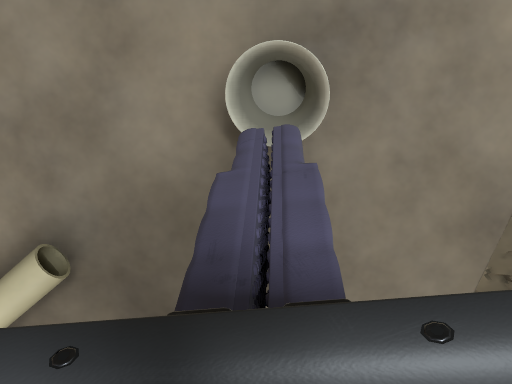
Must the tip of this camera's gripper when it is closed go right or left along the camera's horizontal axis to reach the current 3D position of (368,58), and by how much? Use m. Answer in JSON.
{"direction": "right", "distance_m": 0.062}

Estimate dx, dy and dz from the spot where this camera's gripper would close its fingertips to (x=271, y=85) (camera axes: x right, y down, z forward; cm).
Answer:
(0.3, -4.9, 8.7)

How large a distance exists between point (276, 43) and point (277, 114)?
6.6 cm

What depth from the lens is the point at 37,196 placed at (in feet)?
1.069

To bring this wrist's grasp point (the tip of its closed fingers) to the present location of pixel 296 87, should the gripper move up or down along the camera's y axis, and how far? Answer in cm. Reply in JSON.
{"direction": "up", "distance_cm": 4.8}

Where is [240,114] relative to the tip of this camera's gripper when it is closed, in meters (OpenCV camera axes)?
(-0.016, -0.026, 0.054)

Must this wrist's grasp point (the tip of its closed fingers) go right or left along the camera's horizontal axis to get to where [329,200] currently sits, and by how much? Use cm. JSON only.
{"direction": "right", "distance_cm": 4.2}

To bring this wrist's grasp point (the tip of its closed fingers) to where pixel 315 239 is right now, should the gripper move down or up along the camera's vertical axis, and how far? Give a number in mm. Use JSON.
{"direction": "down", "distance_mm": 30}

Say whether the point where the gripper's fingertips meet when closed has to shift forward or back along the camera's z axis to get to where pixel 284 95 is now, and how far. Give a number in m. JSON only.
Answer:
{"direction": "forward", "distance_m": 0.088}

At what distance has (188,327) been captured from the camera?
7.8 centimetres

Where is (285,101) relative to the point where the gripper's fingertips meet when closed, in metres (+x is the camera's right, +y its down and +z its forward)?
(0.012, -0.040, 0.089)

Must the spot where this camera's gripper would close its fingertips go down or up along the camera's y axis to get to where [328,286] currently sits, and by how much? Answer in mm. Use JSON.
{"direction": "down", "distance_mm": 38}

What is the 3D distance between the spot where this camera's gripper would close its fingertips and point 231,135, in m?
0.103

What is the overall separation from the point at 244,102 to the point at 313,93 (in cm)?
4.1

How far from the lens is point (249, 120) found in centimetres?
26.8

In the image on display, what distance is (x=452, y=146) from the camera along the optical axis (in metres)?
0.299

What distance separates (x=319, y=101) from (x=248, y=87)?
52 millimetres

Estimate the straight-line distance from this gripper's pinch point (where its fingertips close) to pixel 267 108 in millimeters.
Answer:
98

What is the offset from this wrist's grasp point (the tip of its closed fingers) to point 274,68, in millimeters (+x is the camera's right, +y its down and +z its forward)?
(5, -59, 84)

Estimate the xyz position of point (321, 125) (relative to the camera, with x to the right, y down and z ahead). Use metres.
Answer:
(0.042, -0.043, 0.300)
